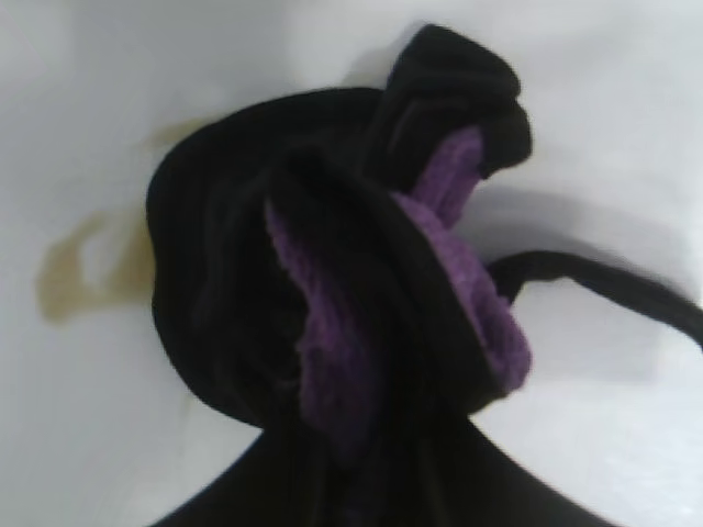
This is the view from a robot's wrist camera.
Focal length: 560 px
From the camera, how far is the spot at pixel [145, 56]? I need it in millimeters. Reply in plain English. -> Roughly 134 millimetres from the viewpoint.
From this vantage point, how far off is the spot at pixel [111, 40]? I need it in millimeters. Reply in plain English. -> The spot at pixel [111, 40] sits about 134 millimetres away.
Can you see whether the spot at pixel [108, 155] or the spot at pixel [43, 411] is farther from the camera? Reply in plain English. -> The spot at pixel [43, 411] is further.
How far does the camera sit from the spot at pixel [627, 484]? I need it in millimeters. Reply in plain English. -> That's 154 millimetres.
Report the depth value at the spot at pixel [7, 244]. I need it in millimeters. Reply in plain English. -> It's about 159 millimetres away.
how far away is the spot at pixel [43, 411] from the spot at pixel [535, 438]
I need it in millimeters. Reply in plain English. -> ~146 millimetres
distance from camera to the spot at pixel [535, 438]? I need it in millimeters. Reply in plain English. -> 157 millimetres from the camera.
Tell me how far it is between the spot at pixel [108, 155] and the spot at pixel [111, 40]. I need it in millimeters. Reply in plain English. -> Just about 29 millimetres.
